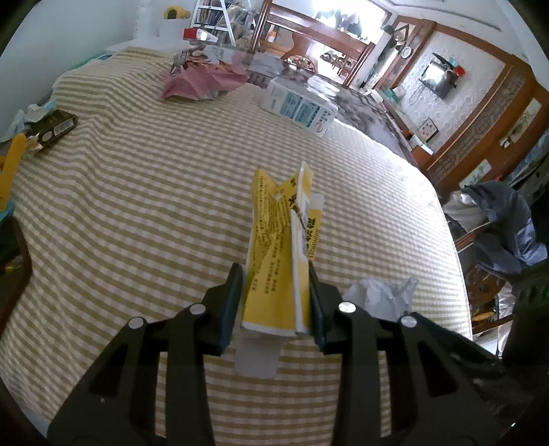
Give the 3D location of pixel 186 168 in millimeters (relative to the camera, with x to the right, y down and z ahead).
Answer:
(-87, -46, 192)

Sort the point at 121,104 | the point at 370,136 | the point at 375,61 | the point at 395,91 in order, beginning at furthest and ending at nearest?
the point at 375,61, the point at 395,91, the point at 370,136, the point at 121,104

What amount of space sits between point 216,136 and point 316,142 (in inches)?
5.84

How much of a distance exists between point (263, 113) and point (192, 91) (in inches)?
4.45

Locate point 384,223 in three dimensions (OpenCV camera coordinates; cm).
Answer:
(14.6, 1.1, 25.3)

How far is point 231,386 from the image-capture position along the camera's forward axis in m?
0.11

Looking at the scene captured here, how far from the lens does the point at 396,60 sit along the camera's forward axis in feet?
9.32

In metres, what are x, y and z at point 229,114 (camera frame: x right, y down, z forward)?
(-0.061, -0.139, 0.264)

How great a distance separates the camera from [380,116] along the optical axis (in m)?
0.56

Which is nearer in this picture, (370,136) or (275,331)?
(275,331)

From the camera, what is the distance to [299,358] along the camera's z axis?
0.440ft

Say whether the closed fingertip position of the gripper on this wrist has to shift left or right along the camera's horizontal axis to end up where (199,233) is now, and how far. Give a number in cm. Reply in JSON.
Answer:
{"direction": "left", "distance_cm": 6.0}

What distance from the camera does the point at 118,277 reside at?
11.9cm

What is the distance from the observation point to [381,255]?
0.22m

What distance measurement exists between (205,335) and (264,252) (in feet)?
0.16

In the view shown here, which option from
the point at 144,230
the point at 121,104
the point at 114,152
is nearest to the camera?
the point at 144,230

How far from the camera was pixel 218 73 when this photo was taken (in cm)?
23.1

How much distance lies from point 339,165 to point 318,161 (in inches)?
1.40

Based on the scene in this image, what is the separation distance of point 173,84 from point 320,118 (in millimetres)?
215

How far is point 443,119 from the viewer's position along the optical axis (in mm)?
1963

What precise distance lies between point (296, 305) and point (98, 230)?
163 mm

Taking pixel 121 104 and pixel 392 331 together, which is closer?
pixel 392 331

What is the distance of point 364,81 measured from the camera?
386.7cm

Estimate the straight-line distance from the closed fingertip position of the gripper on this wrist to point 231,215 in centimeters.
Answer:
7.2

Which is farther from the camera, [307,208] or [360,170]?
[360,170]

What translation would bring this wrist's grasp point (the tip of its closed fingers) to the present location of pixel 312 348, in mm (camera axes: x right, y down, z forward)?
(31, 71, 11)

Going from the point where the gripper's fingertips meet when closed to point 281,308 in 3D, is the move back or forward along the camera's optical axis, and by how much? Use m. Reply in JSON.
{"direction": "back", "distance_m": 0.052}
